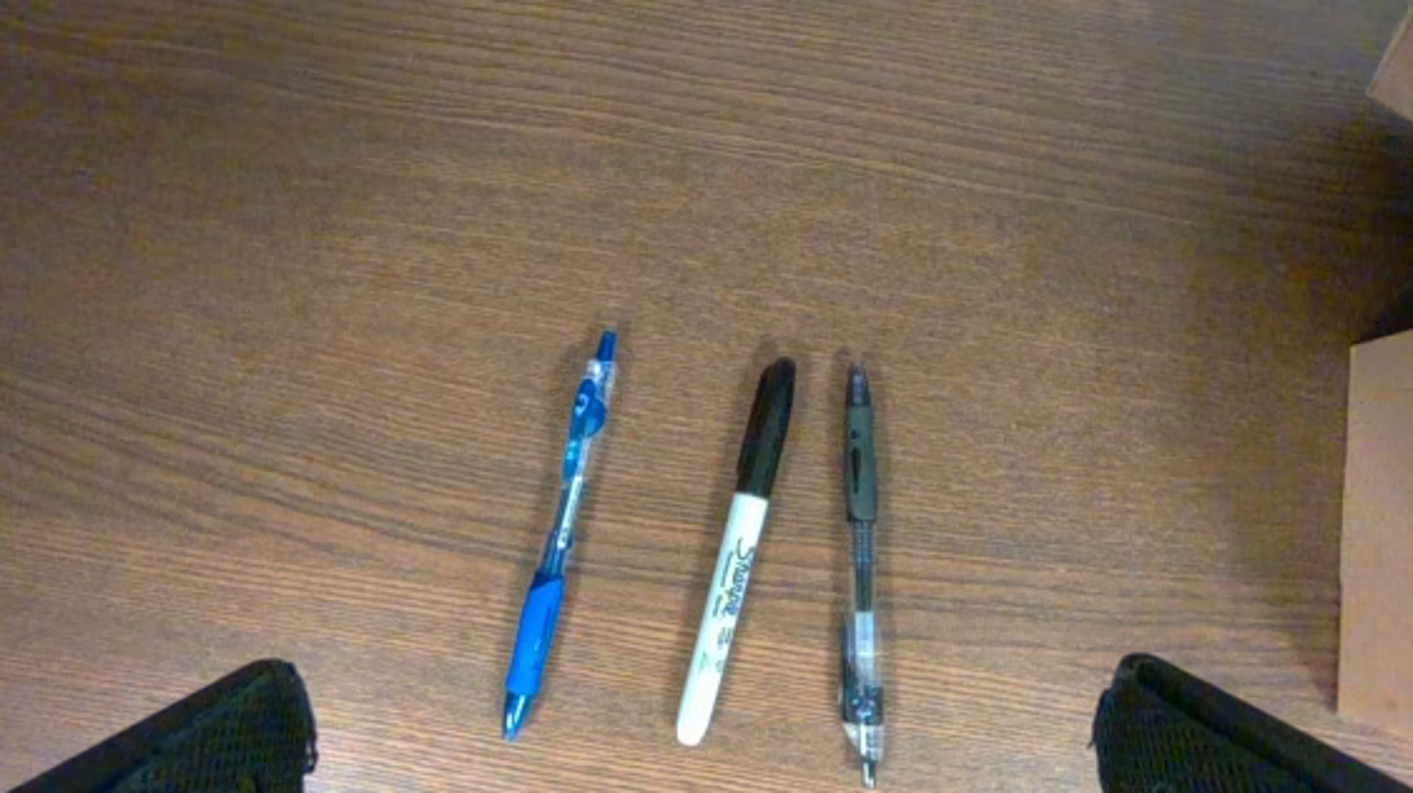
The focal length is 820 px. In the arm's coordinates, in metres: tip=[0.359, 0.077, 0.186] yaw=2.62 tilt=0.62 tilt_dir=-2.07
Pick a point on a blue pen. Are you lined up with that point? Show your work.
Blue pen: pixel (540, 616)
Spot straight below the gripper: (722, 603)
Error right in the image ≈ -0.062 m
Error up in the image ≈ -0.005 m
Image right, in the arm's axes = (cos(yaw), sin(yaw)) = (cos(2.62), sin(2.62)) = (-0.867, 0.498)
Image up, in the arm's axes = (-sin(yaw), cos(yaw)) = (-0.498, -0.867)
Move = error right * image right + error up * image up = -0.062 * (-0.867, 0.498) + (-0.005) * (-0.498, -0.867) = (0.056, -0.027) m
New position = tip + move = (0.359, 0.077) + (0.056, -0.027) = (0.415, 0.050) m
Length of the move = sqrt(0.056^2 + (-0.027)^2) = 0.062 m
Lined up (within 0.02 m)? 0.062 >= 0.02, so no
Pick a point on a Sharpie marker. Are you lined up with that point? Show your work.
Sharpie marker: pixel (774, 397)
Spot straight below the gripper: (722, 603)
Error right in the image ≈ 0.018 m
Error up in the image ≈ 0.071 m
Image right, in the arm's axes = (cos(yaw), sin(yaw)) = (cos(2.62), sin(2.62)) = (-0.867, 0.498)
Image up, in the arm's axes = (-sin(yaw), cos(yaw)) = (-0.498, -0.867)
Move = error right * image right + error up * image up = 0.018 * (-0.867, 0.498) + 0.071 * (-0.498, -0.867) = (-0.051, -0.053) m
New position = tip + move = (0.359, 0.077) + (-0.051, -0.053) = (0.308, 0.024) m
Length of the move = sqrt((-0.051)^2 + (-0.053)^2) = 0.074 m
Lined up (within 0.02 m)? 0.074 >= 0.02, so no
